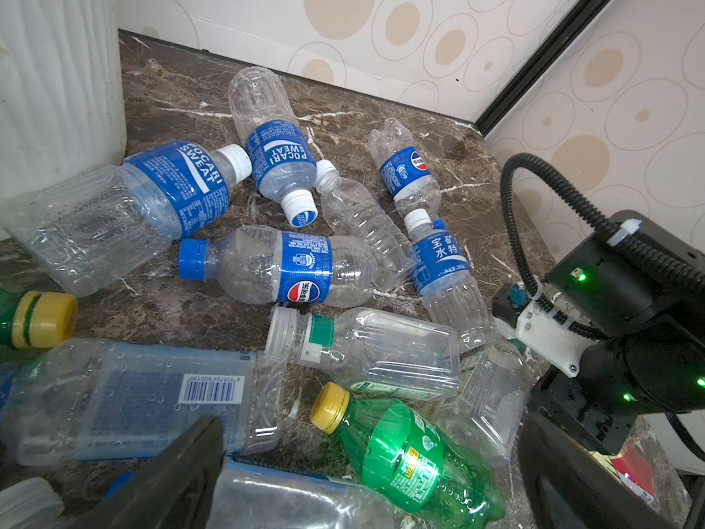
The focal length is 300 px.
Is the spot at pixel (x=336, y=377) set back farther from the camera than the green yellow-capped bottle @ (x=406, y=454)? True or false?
True
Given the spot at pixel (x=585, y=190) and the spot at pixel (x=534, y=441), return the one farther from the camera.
The spot at pixel (x=585, y=190)
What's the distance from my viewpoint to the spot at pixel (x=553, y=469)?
7.5 cm
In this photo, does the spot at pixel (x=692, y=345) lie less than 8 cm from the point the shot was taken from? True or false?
False
